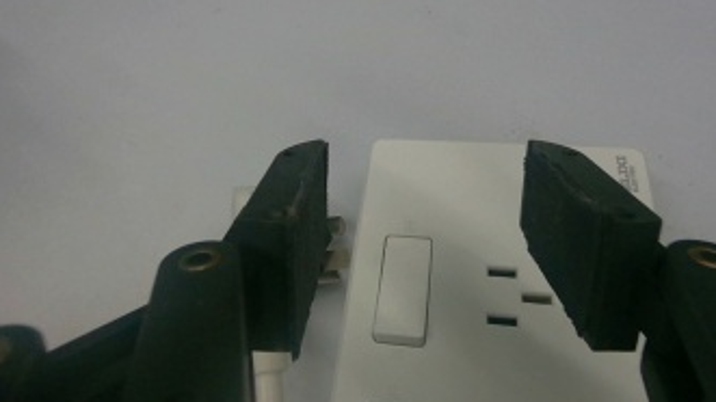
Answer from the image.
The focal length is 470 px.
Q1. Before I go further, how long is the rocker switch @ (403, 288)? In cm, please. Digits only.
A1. 3.0

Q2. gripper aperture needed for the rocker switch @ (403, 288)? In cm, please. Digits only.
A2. 1.4

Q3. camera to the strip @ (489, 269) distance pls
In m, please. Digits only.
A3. 0.128

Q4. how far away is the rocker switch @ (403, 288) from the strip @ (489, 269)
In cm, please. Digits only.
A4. 2.4

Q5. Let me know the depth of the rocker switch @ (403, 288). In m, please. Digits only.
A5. 0.128

